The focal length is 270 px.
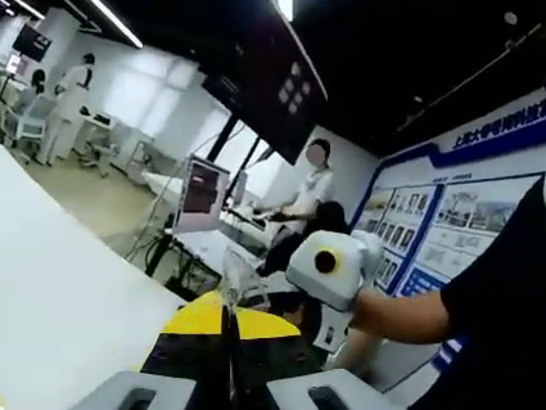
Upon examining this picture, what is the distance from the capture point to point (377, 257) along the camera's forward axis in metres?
0.258

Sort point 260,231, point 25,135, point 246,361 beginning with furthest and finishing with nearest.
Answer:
1. point 25,135
2. point 260,231
3. point 246,361

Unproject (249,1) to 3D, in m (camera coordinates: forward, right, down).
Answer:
(2.403, -0.171, -2.234)

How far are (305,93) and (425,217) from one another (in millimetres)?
1908

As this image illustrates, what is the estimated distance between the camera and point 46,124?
2363mm

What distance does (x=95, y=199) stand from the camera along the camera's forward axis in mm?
2773

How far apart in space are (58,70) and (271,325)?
22.986ft

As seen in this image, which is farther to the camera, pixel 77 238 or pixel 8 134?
pixel 8 134

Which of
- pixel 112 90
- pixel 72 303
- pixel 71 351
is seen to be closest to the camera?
pixel 71 351

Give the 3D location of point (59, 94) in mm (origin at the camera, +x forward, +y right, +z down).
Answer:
(2294, -2499, -1283)

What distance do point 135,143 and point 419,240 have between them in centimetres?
465.5

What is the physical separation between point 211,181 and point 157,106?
14.626 ft

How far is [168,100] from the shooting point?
14.933 feet

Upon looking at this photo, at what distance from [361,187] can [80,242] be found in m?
4.546

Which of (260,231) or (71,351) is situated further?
(260,231)

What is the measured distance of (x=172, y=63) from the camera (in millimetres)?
4556

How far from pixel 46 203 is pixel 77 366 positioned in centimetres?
57.7

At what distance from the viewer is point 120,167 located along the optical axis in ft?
14.387

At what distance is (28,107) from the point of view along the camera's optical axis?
1.745 m

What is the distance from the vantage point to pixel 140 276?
62.9 cm

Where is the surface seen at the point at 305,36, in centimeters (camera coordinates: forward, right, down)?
(254.7, 41.4, -180.2)

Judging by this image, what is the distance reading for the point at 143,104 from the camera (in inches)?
177.15

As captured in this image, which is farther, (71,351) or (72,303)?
(72,303)
